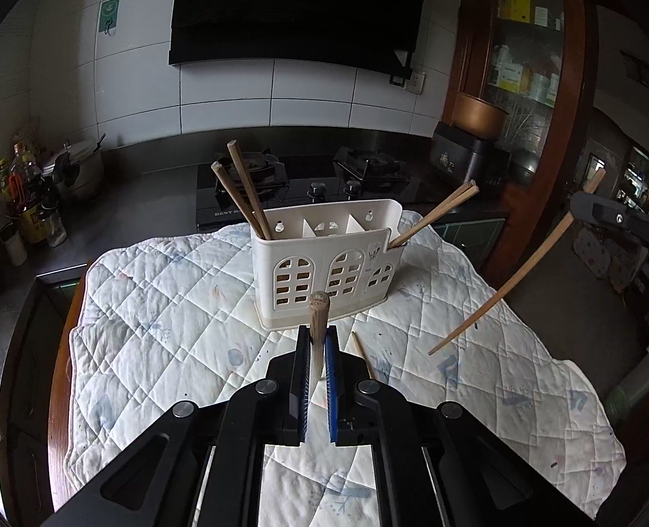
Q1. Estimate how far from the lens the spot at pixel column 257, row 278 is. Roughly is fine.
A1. 0.31m.

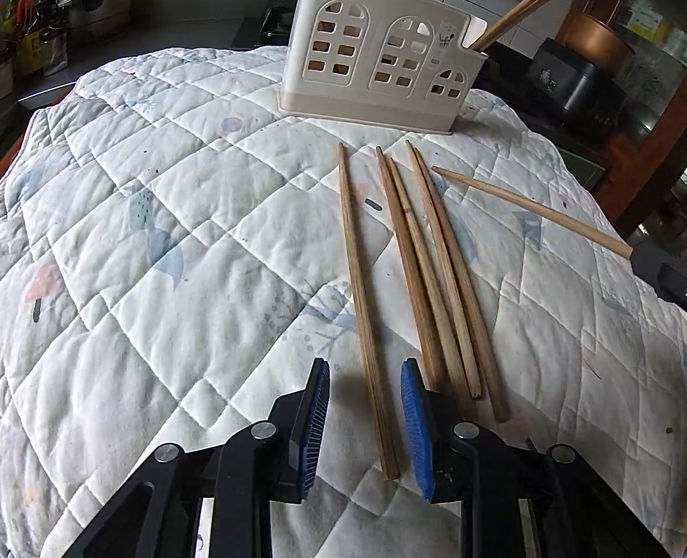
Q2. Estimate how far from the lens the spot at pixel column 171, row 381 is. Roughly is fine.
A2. 0.12m.

